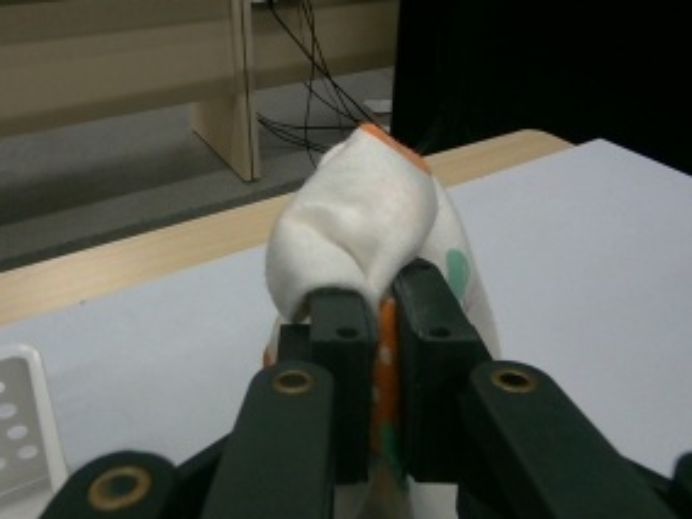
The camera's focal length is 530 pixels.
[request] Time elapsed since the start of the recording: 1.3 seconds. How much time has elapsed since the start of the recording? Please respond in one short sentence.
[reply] The time elapsed since the start of the recording is 1.3 seconds.
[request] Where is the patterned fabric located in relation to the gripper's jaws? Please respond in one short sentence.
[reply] The patterned fabric is between the gripper's jaws.
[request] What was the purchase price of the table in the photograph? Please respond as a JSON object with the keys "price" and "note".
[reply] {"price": null, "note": "The purchase price cannot be determined from the photograph."}
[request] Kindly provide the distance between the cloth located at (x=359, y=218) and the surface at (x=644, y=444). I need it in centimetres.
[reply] I get 28.3 cm.
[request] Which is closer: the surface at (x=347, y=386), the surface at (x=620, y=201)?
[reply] The surface at (x=347, y=386) sits closer.
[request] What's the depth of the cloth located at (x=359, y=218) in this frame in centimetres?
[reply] 10.5 cm.
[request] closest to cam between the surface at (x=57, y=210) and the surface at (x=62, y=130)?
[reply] The surface at (x=57, y=210) is closer to the camera.
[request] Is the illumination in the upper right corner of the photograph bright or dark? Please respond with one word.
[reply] Dark
